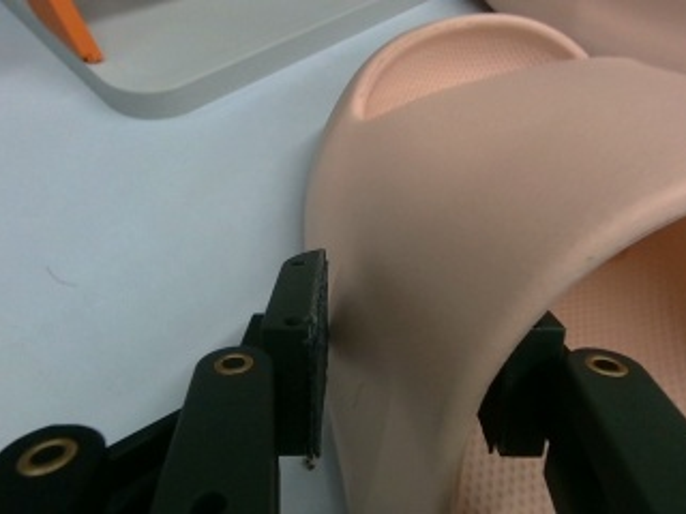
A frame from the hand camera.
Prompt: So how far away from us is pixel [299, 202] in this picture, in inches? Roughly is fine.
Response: 6 inches

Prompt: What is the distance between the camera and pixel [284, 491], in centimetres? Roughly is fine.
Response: 11 centimetres

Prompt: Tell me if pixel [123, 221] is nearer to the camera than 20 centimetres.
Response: yes

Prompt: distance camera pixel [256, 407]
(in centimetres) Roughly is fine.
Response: 6 centimetres

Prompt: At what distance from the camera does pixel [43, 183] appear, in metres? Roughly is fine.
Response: 0.16 metres

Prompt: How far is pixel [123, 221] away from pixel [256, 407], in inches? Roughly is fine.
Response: 4 inches

